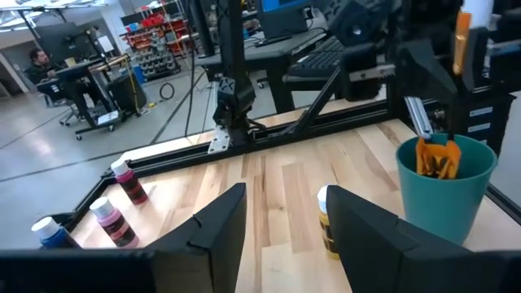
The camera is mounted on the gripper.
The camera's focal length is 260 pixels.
[request] How far are the pincers' tips from the teal cup @ <444, 191>?
[reply] 20.8 centimetres
